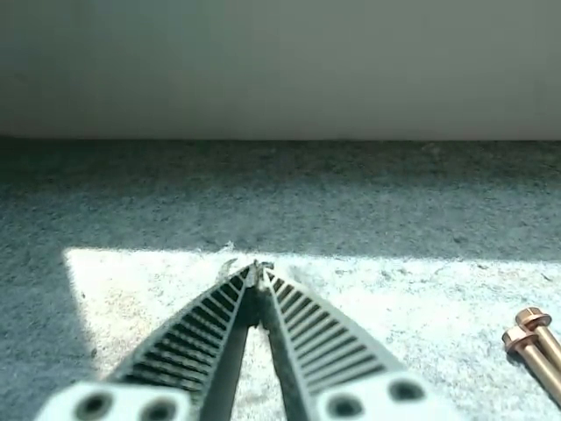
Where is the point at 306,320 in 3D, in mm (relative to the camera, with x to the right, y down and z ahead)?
(7, 28, 102)

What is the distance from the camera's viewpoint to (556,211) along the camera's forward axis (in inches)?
13.44

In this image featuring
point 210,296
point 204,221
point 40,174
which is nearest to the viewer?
point 210,296

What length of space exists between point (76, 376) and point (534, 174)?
1.383ft

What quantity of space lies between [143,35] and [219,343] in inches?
15.82

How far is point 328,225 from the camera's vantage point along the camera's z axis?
33.5 cm

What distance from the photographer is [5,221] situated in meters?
0.358

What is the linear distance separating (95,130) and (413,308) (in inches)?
16.38

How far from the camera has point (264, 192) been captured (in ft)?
1.247

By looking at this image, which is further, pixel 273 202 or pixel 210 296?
pixel 273 202

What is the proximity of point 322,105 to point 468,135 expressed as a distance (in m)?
0.169

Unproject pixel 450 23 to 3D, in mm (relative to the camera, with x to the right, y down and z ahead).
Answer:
(162, -179, 379)

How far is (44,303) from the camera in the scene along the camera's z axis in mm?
278

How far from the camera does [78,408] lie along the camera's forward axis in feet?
0.226

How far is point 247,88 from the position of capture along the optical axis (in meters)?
0.436

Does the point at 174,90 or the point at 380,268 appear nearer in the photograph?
the point at 380,268

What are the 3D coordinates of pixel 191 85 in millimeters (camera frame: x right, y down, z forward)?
(-99, -139, 439)

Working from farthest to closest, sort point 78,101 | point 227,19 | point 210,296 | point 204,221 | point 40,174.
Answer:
1. point 78,101
2. point 40,174
3. point 227,19
4. point 204,221
5. point 210,296

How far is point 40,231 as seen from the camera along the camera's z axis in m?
0.343

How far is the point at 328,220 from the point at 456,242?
103 millimetres

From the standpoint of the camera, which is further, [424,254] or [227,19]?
[227,19]

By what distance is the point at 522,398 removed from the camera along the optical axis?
0.212 metres

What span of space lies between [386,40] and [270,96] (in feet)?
0.432
